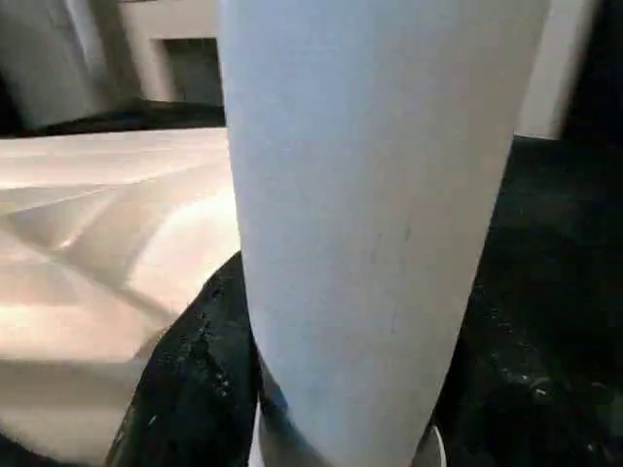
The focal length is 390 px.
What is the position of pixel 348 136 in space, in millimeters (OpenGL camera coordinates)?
(5, 13, -48)

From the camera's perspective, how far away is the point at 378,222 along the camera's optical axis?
54 millimetres

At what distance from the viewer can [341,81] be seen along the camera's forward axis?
0.045m

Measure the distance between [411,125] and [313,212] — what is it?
1.7 centimetres

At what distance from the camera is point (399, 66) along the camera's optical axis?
4.4 cm

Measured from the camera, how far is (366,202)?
5.2cm

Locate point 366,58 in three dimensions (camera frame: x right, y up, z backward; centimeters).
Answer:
(0.6, 2.1, -4.4)

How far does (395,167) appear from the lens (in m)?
0.050

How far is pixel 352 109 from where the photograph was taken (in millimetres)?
47

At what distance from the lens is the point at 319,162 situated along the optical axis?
0.166 ft

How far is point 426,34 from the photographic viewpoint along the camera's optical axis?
0.139 feet
